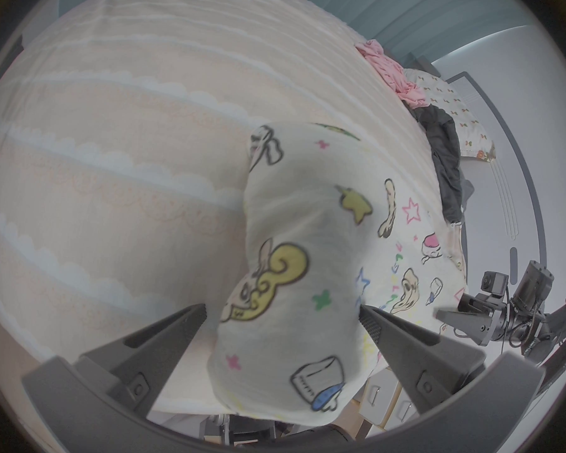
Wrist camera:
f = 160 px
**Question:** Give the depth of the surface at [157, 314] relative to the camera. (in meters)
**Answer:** 0.072 m, roughly.

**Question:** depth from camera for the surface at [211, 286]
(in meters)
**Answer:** It's about 0.089 m away.

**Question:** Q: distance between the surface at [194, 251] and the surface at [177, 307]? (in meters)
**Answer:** Estimated: 0.035 m.

